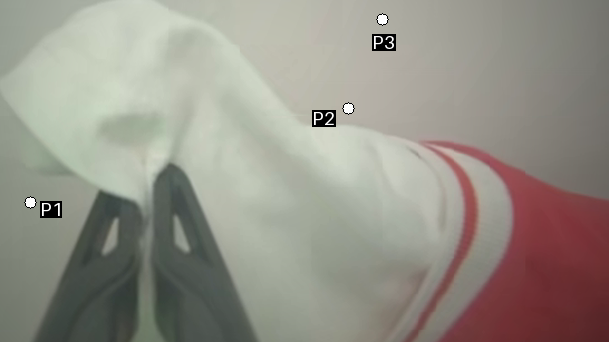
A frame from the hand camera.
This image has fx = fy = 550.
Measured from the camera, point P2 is twenty-eight centimetres away.
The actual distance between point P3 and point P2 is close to four centimetres.
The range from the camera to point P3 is twenty-six centimetres.
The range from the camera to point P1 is twenty-five centimetres.
